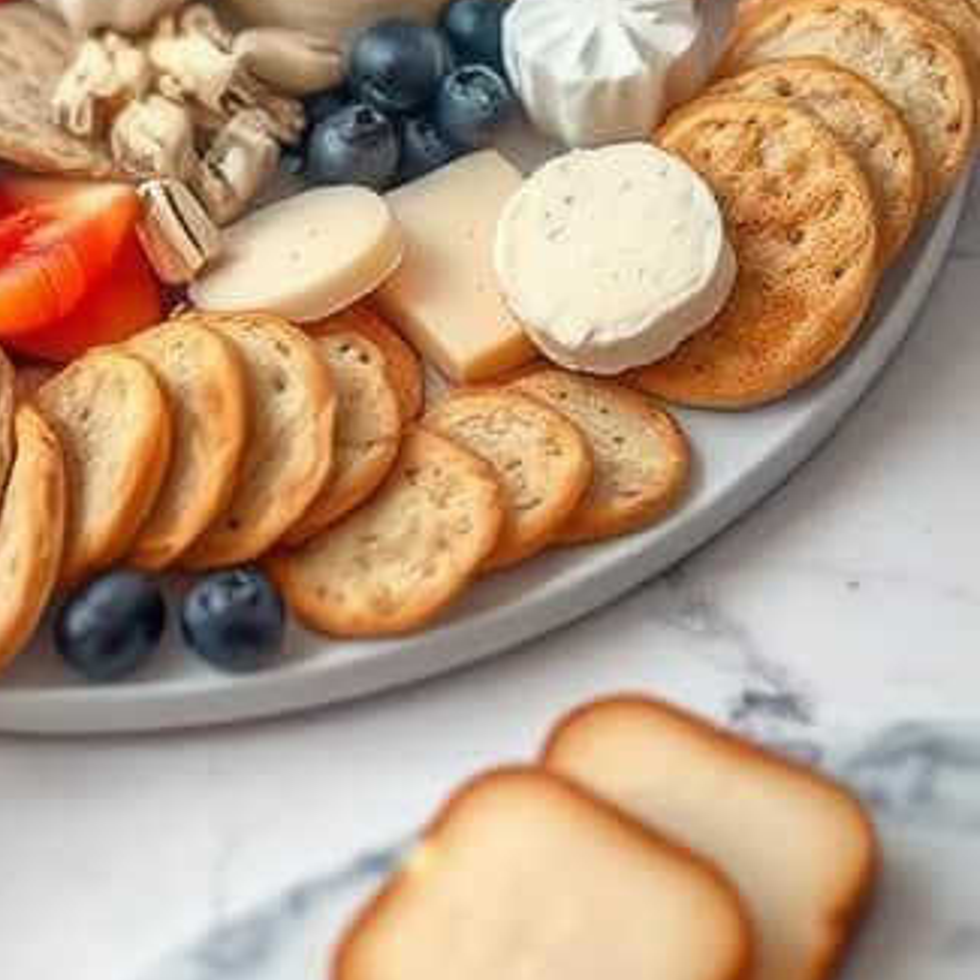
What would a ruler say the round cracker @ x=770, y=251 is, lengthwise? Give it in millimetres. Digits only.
62
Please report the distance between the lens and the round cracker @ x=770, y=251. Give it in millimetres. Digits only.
1005
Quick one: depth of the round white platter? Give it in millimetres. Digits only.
963
